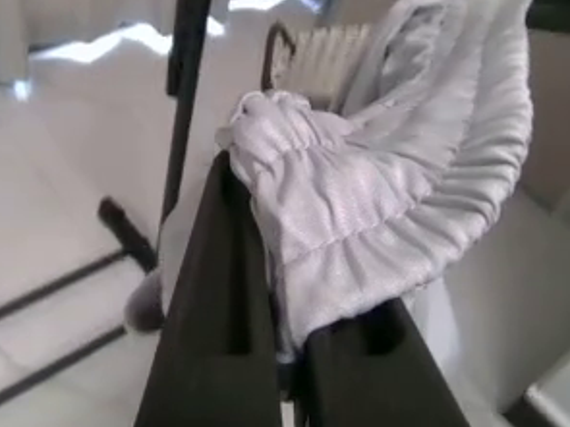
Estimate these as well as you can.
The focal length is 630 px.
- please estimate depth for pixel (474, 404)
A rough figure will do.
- Maybe 118 cm.
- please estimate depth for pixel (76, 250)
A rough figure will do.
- Maybe 120 cm.
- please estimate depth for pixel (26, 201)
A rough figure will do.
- Maybe 124 cm.
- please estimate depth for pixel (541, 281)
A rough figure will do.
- Maybe 143 cm.
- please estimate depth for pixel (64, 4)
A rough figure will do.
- Maybe 146 cm.
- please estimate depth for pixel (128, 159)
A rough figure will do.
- Maybe 139 cm.
